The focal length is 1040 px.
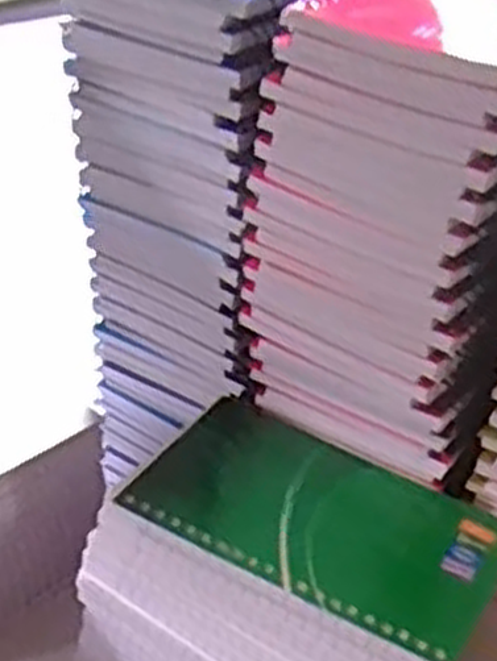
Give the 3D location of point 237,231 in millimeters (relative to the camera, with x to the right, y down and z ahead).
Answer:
(-4, -38, 408)

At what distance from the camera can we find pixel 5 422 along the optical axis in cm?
50.6

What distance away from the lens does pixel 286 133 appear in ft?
1.212

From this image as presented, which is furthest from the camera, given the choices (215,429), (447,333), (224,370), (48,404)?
(48,404)

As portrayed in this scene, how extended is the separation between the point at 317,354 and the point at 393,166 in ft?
0.270

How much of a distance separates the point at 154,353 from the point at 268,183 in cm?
12.6

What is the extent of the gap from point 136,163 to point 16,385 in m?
0.143

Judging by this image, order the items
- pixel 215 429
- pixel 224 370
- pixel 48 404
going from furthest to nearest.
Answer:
pixel 48 404 > pixel 224 370 > pixel 215 429

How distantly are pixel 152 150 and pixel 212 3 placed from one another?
66mm

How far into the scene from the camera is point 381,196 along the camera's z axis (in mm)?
355

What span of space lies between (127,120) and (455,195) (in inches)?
5.65

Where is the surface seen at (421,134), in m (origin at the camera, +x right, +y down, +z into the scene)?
(0.056, -0.062, 0.340)

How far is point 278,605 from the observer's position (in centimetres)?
34.8

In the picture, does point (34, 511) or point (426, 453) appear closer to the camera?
point (426, 453)

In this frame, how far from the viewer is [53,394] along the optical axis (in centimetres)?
52.7

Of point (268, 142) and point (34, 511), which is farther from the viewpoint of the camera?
point (34, 511)

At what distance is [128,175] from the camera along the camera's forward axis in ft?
1.406

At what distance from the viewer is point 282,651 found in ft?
1.181

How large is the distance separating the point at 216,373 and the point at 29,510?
10.0 centimetres

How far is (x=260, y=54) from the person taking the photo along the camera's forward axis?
14.70 inches

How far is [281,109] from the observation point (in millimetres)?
366

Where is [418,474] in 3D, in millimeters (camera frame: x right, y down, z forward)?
(65, 55, 393)

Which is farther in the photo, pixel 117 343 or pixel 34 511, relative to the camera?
pixel 117 343
